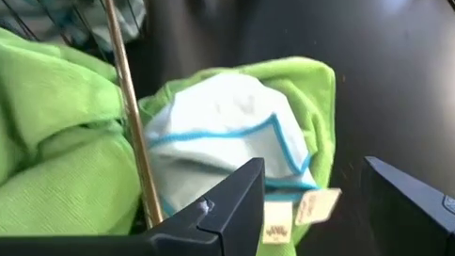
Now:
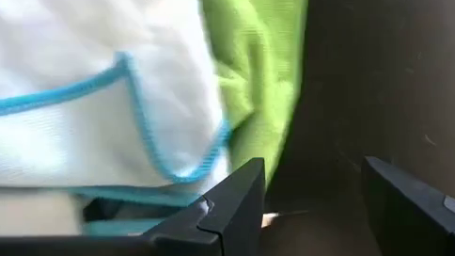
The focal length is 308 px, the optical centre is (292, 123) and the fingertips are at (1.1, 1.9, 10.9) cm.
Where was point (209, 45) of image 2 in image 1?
[295, 120]
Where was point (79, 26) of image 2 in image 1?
[242, 106]
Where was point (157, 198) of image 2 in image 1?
[286, 183]
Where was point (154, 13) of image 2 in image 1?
[273, 102]
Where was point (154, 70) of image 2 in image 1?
[283, 122]
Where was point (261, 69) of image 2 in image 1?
[319, 131]
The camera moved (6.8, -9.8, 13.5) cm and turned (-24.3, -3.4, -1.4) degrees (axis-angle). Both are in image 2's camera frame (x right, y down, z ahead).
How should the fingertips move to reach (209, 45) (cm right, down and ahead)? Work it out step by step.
In image 1: (295, 120)
Lens distortion: small
Without the rotation = (295, 120) rotated by (24.3, 3.4, 1.4) degrees = (317, -20)
Parallax in x = 317 - 209 = 108 px
Pixels from centre = 317 - 292 = 25 px
Depth = (focal length · move right - pixels from centre · move ahead) / parallax = (308 · 6.8 - 25 · 13.5) / 108 = (2094.4 - 337.5) / 108 = 1756.9 / 108 = 16.3 cm
Right of the camera = (x - centre x) · depth / focal length = (209 - 292) · 16.3 / 308 = -4.4 cm
Down from the camera = (y - centre y) · depth / focal length = (45 - 123) · 16.3 / 308 = -4.1 cm
Offset = (right, down, depth) - fingertips = (-4.4, -4.1, 16.3) - (1.1, 1.9, 10.9) = (-5.5, -6.0, 5.4) cm
Between the fingers? no
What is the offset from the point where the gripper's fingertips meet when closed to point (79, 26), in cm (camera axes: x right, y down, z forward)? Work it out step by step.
In image 1: (242, 106)
Lens distortion: small
Without the rotation = (242, 106) rotated by (24.3, 3.4, 1.4) degrees = (258, -38)
Parallax in x = 258 - 79 = 179 px
Pixels from centre = 258 - 292 = -34 px
Depth = (focal length · move right - pixels from centre · move ahead) / parallax = (308 · 6.8 - (-34) · 13.5) / 179 = (2094.4 - (-459)) / 179 = 2553.4 / 179 = 14.3 cm
Right of the camera = (x - centre x) · depth / focal length = (79 - 292) · 14.3 / 308 = -9.9 cm
Down from the camera = (y - centre y) · depth / focal length = (26 - 123) · 14.3 / 308 = -4.5 cm
Offset = (right, down, depth) - fingertips = (-9.9, -4.5, 14.3) - (1.1, 1.9, 10.9) = (-11.0, -6.4, 3.4) cm
Between the fingers? no
